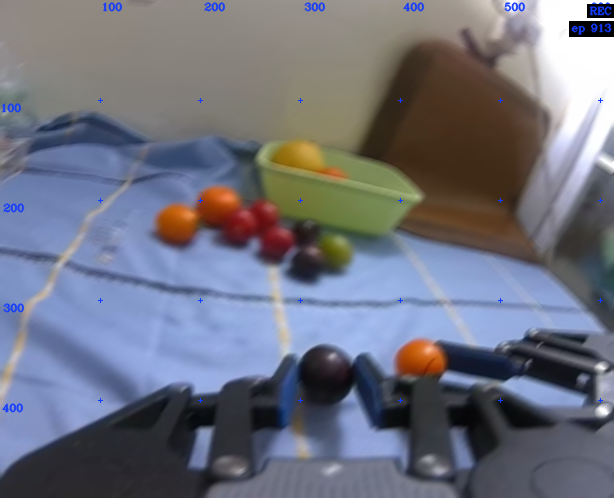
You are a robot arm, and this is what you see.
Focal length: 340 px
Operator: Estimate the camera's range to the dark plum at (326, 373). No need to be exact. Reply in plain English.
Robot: The camera is 14 cm from the dark plum at (326, 373).
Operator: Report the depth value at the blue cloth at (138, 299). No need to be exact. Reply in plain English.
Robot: The depth is 19 cm.
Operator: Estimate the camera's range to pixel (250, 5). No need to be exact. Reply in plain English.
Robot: I'd say 34 cm.
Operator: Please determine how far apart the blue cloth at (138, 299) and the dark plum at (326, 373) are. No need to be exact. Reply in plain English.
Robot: About 13 cm, straight-line.
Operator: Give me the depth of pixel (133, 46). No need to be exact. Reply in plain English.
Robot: 33 cm from the camera.
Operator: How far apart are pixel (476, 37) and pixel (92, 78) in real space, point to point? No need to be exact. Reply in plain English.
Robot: Close to 54 cm.
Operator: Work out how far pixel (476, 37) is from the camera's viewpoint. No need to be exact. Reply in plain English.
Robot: About 41 cm.
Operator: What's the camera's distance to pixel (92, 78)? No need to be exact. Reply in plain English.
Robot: About 33 cm from the camera.
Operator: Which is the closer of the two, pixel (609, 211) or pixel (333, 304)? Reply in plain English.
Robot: That's pixel (333, 304).
